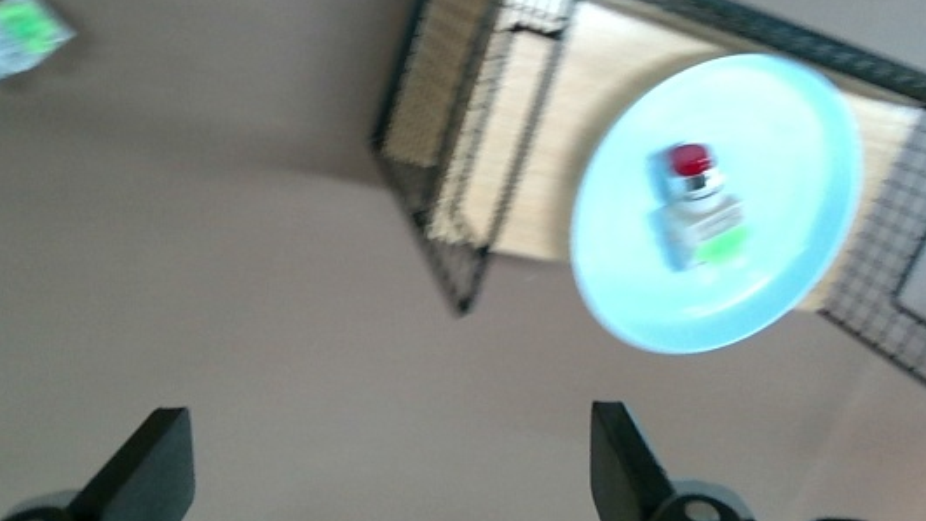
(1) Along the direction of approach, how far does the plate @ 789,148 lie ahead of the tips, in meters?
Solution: 0.244 m.
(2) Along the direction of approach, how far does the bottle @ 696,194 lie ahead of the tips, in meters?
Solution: 0.204 m.
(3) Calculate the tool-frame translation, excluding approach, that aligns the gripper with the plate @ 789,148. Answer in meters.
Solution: 0.220 m right, 0.050 m up.
